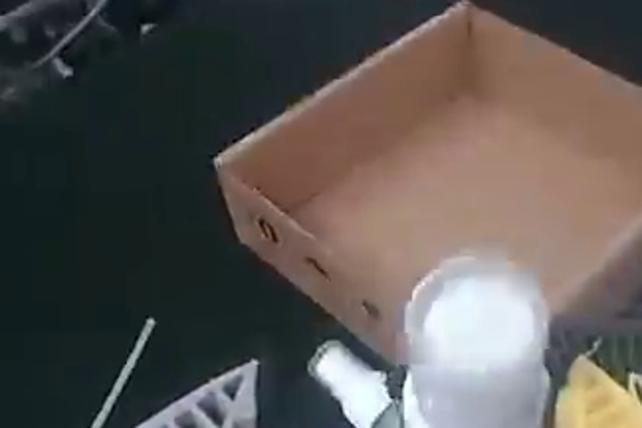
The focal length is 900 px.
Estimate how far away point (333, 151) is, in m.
0.434
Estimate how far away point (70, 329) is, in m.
0.408
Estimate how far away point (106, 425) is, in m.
0.372
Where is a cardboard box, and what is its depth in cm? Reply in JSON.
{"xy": [474, 137], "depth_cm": 46.2}
